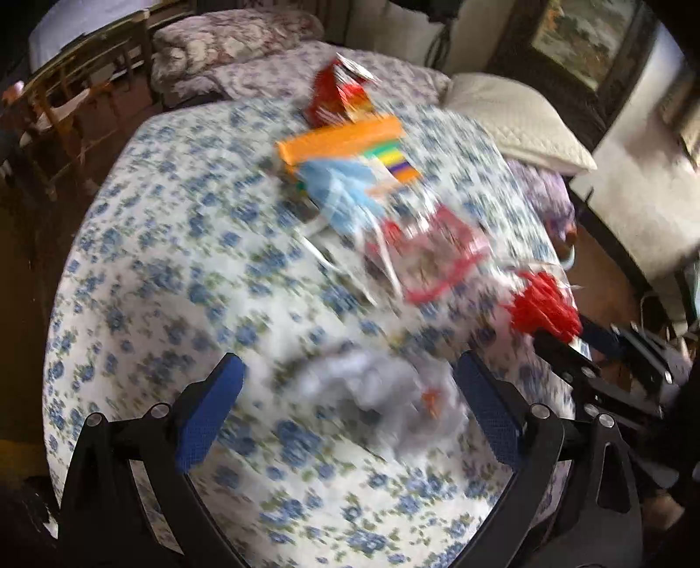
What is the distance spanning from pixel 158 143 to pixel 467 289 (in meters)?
0.348

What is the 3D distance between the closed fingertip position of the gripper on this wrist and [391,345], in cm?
3.8

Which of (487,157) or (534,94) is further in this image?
(534,94)

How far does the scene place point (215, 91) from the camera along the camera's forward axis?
702 mm

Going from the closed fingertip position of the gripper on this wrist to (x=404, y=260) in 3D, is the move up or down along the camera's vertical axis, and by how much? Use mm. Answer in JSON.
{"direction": "up", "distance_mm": 49}

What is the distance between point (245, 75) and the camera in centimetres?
67.4

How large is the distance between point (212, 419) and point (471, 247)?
0.168 meters

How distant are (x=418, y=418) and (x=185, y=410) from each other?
12.5cm

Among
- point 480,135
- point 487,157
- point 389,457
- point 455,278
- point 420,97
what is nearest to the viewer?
point 389,457

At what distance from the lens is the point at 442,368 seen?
0.155 m

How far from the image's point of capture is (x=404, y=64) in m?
0.873

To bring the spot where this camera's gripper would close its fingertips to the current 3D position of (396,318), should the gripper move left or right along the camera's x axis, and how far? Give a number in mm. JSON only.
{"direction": "right", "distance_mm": 29}

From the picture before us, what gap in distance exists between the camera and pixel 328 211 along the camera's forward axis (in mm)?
161

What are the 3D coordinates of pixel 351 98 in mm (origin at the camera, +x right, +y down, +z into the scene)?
(1, -178, 221)

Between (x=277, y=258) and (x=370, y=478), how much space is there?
0.150 metres

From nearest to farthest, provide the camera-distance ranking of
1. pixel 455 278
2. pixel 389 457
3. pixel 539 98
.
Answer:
pixel 389 457 → pixel 455 278 → pixel 539 98

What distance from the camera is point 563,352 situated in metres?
0.121

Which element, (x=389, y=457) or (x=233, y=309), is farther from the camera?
(x=233, y=309)

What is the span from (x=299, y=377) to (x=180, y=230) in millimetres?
141

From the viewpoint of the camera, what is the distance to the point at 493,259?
20.2cm

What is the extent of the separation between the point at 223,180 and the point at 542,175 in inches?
22.17

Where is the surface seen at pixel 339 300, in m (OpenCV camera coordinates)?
(-0.007, 0.013, 0.168)

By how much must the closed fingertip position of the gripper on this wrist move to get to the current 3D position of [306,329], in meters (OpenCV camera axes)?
(-0.026, -0.006, 0.025)

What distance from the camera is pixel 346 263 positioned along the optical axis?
181mm

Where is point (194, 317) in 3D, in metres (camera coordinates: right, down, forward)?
(-0.098, 0.023, 0.148)

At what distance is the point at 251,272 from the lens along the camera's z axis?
168 millimetres

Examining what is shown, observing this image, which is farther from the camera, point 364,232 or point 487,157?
point 487,157
